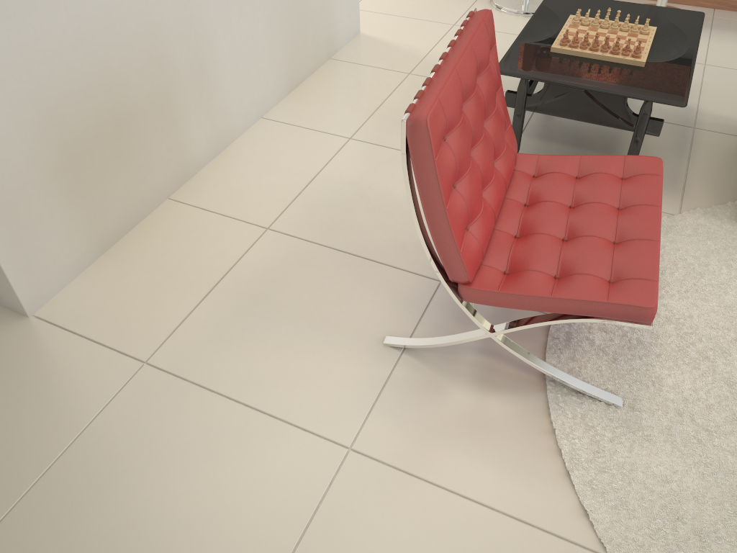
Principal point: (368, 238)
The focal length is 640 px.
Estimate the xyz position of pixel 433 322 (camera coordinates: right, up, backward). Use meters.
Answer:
(0.21, -0.27, -2.04)

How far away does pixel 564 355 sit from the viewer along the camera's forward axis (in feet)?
6.29

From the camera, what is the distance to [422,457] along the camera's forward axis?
1.68m

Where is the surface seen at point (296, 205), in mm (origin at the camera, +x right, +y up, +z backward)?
(-284, 132, -2524)

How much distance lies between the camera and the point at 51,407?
1.83 metres

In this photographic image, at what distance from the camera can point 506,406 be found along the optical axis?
1796 mm

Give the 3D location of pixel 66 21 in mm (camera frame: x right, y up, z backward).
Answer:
(-913, 655, -1926)

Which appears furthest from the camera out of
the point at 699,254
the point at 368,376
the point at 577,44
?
the point at 577,44

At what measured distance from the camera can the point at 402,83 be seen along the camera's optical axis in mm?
3283

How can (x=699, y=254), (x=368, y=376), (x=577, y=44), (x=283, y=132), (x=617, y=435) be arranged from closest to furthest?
(x=617, y=435)
(x=368, y=376)
(x=699, y=254)
(x=577, y=44)
(x=283, y=132)

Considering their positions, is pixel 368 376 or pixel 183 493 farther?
pixel 368 376

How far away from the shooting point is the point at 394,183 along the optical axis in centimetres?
262

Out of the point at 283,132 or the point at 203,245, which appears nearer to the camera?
the point at 203,245

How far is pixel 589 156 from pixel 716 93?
150cm

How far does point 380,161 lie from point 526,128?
717 millimetres

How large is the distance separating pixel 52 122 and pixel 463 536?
1677 millimetres

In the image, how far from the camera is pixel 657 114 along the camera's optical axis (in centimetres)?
299

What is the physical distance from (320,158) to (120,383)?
4.23 ft

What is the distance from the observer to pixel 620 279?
5.38 ft

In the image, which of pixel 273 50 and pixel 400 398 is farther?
pixel 273 50

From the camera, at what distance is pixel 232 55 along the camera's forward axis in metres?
2.71

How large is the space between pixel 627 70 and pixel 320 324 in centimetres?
151

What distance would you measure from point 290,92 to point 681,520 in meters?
2.50
